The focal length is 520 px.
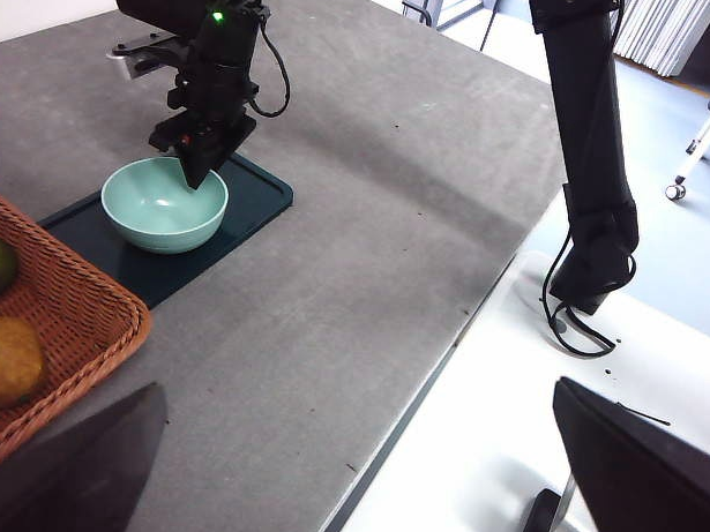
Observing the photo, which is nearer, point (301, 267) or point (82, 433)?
point (82, 433)

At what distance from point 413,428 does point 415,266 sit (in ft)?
0.666

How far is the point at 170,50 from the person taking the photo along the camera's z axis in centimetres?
50.1

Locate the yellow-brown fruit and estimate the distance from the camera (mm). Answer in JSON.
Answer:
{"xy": [10, 360], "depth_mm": 399}

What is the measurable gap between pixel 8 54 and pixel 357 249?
0.594 meters

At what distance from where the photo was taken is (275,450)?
1.444 feet

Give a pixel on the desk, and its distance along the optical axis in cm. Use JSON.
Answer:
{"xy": [365, 220], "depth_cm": 65.3}

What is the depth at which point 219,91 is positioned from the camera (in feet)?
1.641

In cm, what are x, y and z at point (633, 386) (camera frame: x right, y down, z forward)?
(29.0, 12.5, 54.5)

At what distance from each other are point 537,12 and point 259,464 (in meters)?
0.444

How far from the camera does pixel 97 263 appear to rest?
0.538 metres

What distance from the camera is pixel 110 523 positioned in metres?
0.101

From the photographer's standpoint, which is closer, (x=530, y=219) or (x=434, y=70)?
(x=530, y=219)

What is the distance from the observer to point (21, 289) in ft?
1.610

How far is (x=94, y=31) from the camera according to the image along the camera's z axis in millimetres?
843

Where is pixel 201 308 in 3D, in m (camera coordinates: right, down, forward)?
(-0.153, 0.043, 0.524)

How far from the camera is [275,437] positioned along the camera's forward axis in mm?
448

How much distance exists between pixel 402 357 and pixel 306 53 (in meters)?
0.621

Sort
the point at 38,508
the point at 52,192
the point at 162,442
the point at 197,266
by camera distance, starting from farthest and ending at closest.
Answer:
1. the point at 52,192
2. the point at 197,266
3. the point at 162,442
4. the point at 38,508
